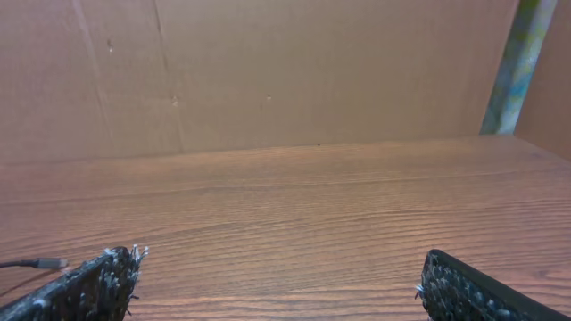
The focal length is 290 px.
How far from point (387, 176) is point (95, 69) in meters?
0.581

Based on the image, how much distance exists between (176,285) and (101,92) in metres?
0.446

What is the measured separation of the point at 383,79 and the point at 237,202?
0.377 metres

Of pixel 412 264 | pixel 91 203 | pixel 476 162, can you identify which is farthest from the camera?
pixel 476 162

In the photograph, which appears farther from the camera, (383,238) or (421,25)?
(421,25)

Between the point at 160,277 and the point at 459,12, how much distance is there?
25.51 inches

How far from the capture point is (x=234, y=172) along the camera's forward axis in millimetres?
541

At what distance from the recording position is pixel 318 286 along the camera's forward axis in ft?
0.995

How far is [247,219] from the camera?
16.18 inches

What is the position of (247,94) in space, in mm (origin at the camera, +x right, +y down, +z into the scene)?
(-72, -131, 584)

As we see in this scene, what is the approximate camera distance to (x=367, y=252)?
343mm

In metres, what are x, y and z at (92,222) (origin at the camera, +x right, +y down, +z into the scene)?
(-0.282, 0.094, 0.424)

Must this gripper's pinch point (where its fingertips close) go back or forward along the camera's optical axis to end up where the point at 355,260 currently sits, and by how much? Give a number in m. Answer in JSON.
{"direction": "forward", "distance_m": 0.237}

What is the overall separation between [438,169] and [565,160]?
23.1cm

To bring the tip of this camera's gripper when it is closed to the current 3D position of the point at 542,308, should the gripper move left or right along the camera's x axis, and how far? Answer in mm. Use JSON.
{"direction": "right", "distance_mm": 55}

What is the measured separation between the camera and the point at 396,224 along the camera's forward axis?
384 millimetres

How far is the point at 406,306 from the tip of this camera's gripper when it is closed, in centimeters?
24.3

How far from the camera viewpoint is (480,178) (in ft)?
1.556

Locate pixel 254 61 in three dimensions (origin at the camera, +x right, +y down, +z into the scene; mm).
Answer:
(-55, -189, 558)

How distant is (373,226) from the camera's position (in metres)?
0.385

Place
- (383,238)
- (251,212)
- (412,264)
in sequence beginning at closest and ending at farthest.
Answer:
(412,264)
(383,238)
(251,212)

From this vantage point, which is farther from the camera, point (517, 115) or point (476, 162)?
point (517, 115)

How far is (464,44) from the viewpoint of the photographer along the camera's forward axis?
55.2cm

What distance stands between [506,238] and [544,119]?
1.173ft

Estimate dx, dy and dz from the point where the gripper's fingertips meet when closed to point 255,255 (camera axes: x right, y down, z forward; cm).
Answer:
(-3.3, 8.1, 25.3)

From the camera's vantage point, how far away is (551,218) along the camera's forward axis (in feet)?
1.244

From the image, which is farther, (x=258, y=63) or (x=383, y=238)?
(x=258, y=63)
